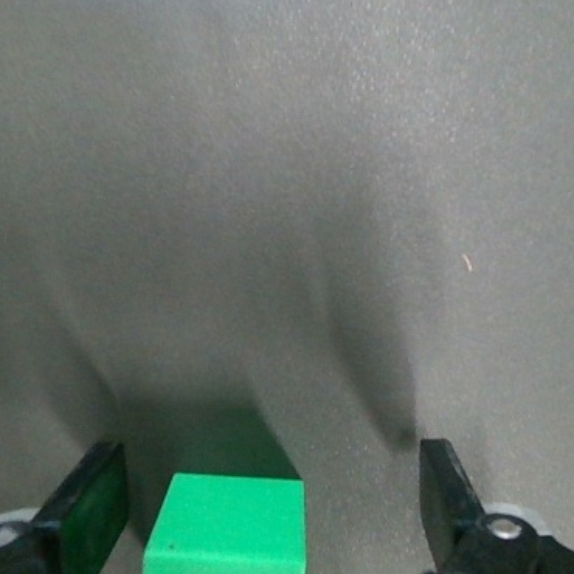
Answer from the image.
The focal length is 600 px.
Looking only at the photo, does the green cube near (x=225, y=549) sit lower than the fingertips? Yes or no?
yes
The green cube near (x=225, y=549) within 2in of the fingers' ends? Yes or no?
yes
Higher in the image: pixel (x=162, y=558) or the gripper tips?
the gripper tips
